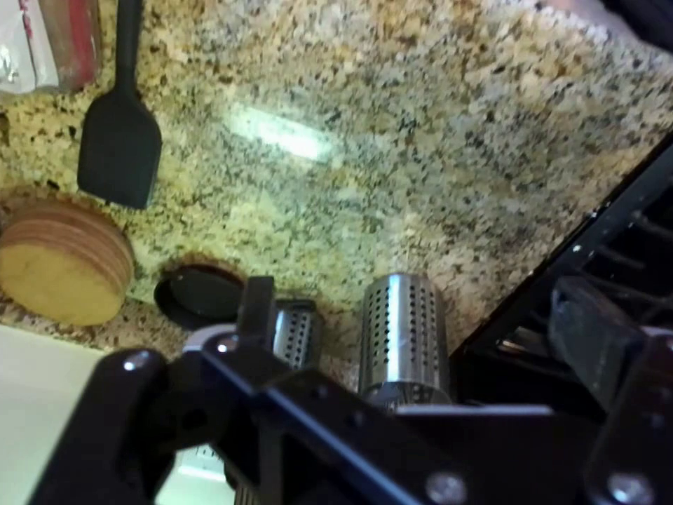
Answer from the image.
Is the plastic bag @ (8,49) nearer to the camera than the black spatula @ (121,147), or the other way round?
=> The plastic bag, by the look of it.
